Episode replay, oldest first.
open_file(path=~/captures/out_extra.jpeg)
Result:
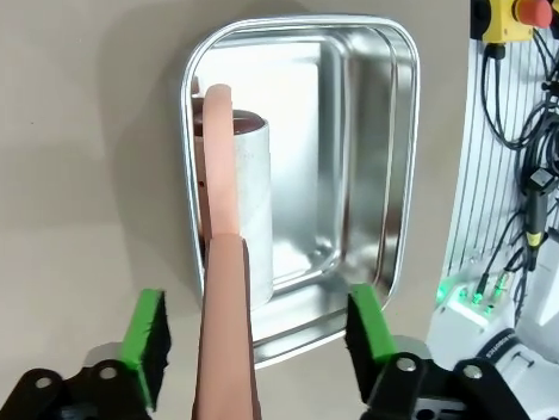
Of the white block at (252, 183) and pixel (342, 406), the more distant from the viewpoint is pixel (342, 406).
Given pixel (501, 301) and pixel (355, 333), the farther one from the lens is pixel (501, 301).
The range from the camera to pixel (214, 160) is 17.2 cm.
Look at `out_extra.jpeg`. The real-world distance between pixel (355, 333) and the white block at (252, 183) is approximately 9.4 cm.
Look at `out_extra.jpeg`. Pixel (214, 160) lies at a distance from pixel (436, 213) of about 24.3 cm.
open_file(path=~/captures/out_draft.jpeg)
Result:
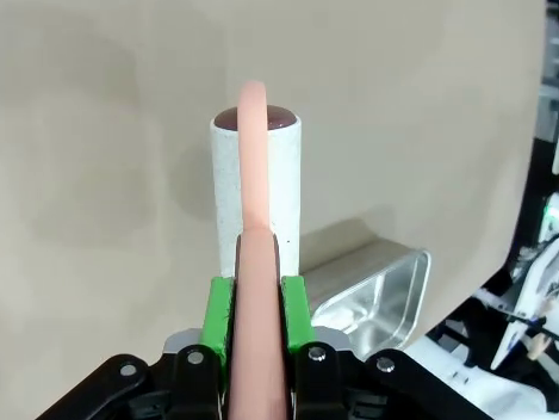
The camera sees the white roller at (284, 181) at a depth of 19.1 cm.
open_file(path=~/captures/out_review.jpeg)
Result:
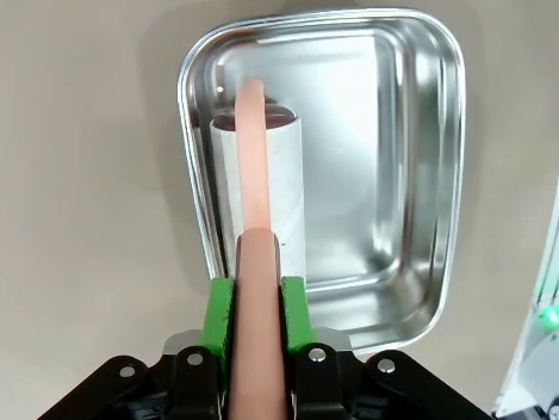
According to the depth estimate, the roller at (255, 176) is 16.7 cm from the camera.
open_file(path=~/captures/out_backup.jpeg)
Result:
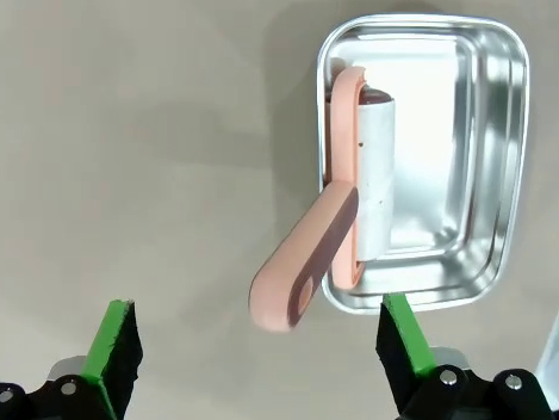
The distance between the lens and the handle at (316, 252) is 17.2 cm.
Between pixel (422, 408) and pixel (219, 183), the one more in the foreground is pixel (422, 408).
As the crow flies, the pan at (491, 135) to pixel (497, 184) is 3.3 cm.
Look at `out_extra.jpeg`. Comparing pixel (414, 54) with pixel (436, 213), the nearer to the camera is pixel (414, 54).
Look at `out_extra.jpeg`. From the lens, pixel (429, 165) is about 32.6 cm away.
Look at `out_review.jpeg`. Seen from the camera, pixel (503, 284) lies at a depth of 30.7 cm.
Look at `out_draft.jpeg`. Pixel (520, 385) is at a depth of 76.1 cm.
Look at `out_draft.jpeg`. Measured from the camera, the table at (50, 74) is 20.1 cm away.
